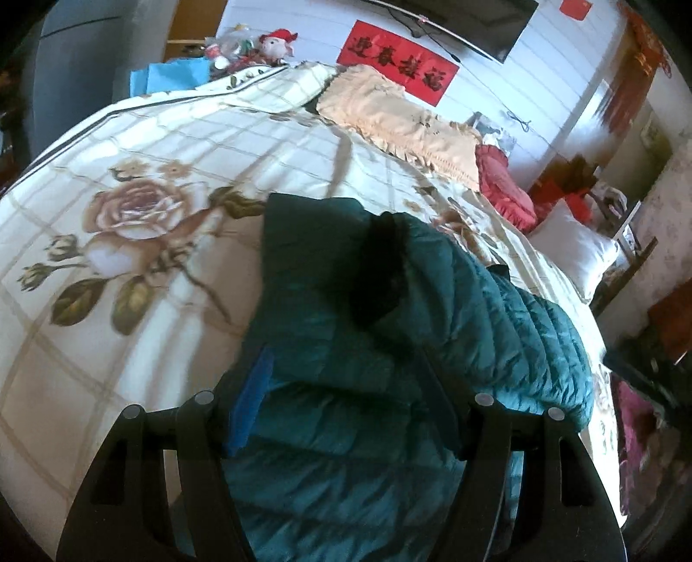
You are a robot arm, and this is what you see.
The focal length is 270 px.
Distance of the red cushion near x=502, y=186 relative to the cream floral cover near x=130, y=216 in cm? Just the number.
109.9
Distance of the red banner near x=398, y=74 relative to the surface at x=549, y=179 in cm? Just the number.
91.5
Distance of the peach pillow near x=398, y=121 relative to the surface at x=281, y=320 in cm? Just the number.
87.8
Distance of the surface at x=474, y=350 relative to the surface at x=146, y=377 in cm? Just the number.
23.6
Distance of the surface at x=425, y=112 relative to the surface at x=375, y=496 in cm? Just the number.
114.0
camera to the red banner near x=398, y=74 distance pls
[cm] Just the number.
87.5
